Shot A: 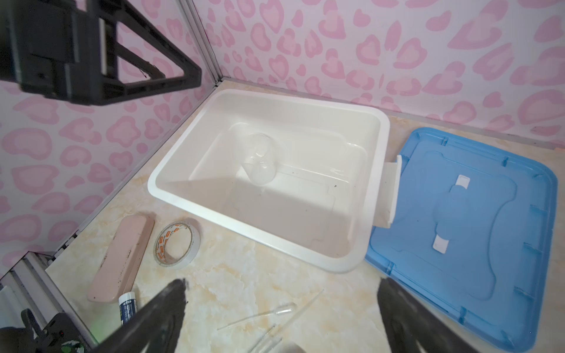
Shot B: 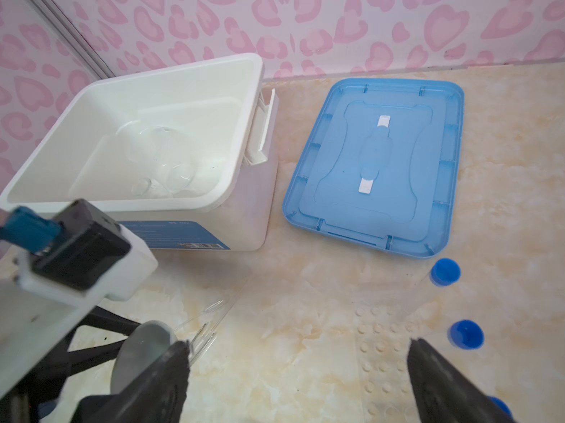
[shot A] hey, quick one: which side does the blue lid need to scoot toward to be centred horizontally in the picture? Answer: left
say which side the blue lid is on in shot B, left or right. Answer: right
